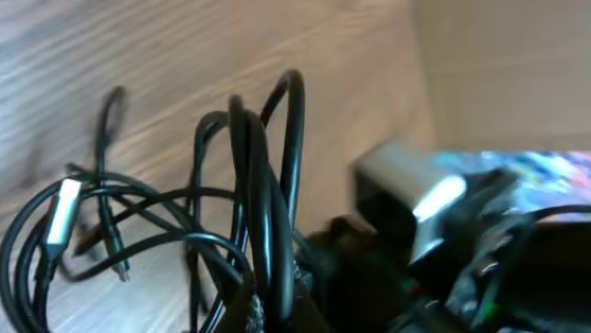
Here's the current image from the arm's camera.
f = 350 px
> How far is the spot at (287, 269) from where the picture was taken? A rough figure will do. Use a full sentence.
Judging by eye, the spot at (287, 269) is 8 cm from the camera.
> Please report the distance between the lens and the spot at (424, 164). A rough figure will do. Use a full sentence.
Seen from the camera, the spot at (424, 164) lies at a depth of 15 cm.
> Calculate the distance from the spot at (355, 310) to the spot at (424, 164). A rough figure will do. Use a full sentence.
The actual distance between the spot at (355, 310) and the spot at (424, 164) is close to 8 cm.
